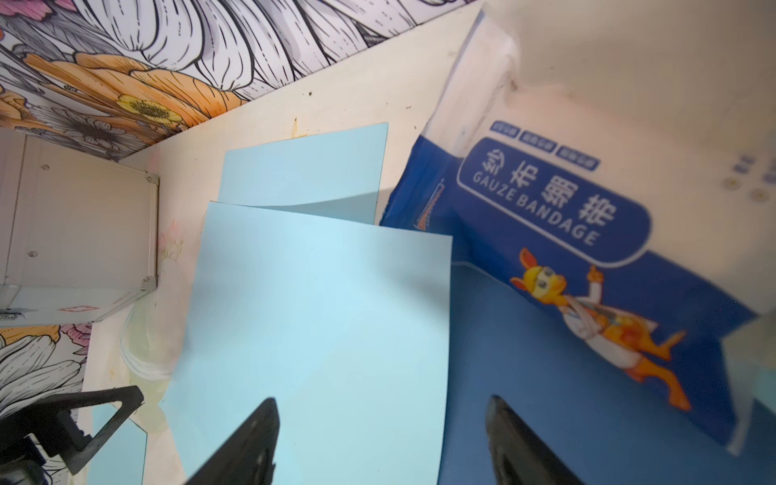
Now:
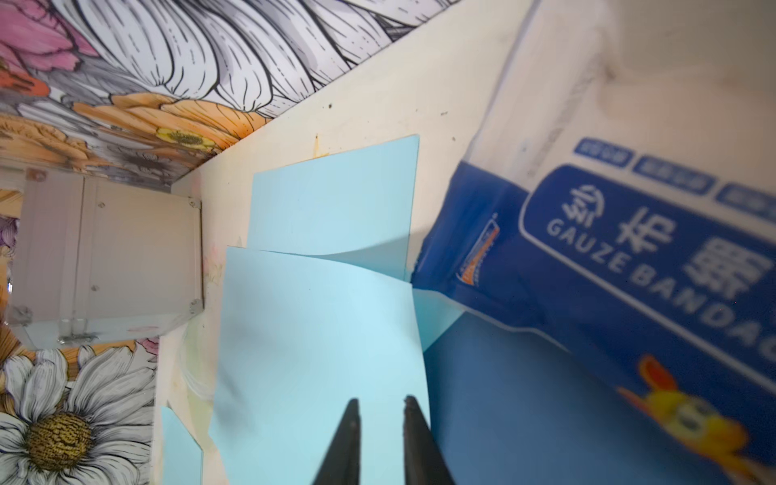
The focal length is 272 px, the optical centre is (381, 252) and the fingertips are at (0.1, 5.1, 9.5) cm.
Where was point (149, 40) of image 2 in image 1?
[138, 5]
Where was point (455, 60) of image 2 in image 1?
[418, 67]
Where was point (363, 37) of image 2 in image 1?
[344, 39]
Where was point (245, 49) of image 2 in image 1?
[235, 31]
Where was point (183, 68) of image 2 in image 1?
[167, 38]
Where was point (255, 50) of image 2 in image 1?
[244, 34]
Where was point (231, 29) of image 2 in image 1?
[224, 11]
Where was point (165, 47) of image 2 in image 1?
[153, 14]
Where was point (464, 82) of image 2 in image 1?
[424, 84]
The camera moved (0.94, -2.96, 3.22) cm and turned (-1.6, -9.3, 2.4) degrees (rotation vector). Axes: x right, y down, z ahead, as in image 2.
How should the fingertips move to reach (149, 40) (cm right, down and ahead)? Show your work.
In image 1: (138, 5)
Lens distortion: small
With the camera's turn undone = (138, 5) rotated by (1.6, 9.3, -2.4) degrees = (195, 31)
Parallax in x = 195 - 149 = 46 px
Pixels from centre = 195 - 381 = -186 px
Depth = (focal length × move right - pixels from centre × move ahead) / parallax = (272 × 0.94 - (-186) × 3.22) / 46 = (255.68 - (-598.92)) / 46 = 854.6 / 46 = 18.6 cm
Right of the camera ≈ -15.8 cm
Down from the camera ≈ -13.6 cm
Offset = (right, down, depth) - fingertips = (-15.8, -13.6, 18.6) - (0.1, 5.1, 9.5) = (-15.9, -18.7, 9.1) cm
Between the fingers? no
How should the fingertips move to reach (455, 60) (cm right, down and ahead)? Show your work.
In image 1: (418, 67)
Lens distortion: small, but non-square pixels can throw off triangulation
Depth ≈ 13.5 cm
Right of the camera ≈ 3.7 cm
Down from the camera ≈ -8.9 cm
Offset = (right, down, depth) - fingertips = (3.7, -8.9, 13.5) - (0.1, 5.1, 9.5) = (3.6, -14.0, 4.0) cm
Between the fingers? no
